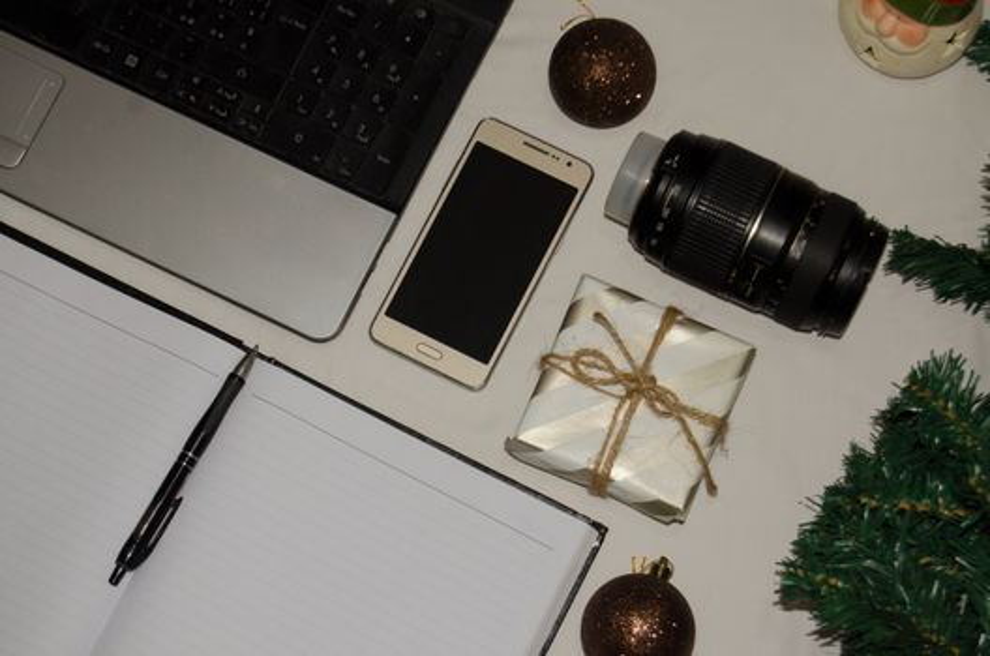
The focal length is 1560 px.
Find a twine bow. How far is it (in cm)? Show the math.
Pixel: (632, 396)
Opposite edges: (591, 317), (715, 492)
Size in pixels = √((715 − 591)² + (492 − 317)²) = 214 px
Physical size ≈ 11.5 cm
Depth = focal length × physical size ÷ size in pixels = 1560 × 11.5 ÷ 214 = 83.8 cm
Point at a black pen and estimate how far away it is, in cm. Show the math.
Pixel: (179, 475)
Opposite edges: (115, 583), (255, 347)
Size in pixels = √((255 − 115)² + (583 − 347)²) = 274 px
Physical size ≈ 14.8 cm
Depth = focal length × physical size ÷ size in pixels = 1560 × 14.8 ÷ 274 = 84.3 cm
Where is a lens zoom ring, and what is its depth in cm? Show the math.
Pixel: (722, 216)
Opposite edges: (690, 278), (750, 152)
Size in pixels = √((750 − 690)² + (278 − 152)²) = 140 px
Physical size ≈ 7.4 cm
Depth = focal length × physical size ÷ size in pixels = 1560 × 7.4 ÷ 140 = 82.5 cm
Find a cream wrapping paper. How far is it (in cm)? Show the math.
Pixel: (649, 435)
Opposite edges: (567, 478), (702, 325)
Size in pixels = √((702 − 567)² + (478 − 325)²) = 204 px
Physical size ≈ 11.1 cm
Depth = focal length × physical size ÷ size in pixels = 1560 × 11.1 ÷ 204 = 84.9 cm
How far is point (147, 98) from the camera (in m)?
0.887
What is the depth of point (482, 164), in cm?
88.2
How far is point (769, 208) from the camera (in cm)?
82.1
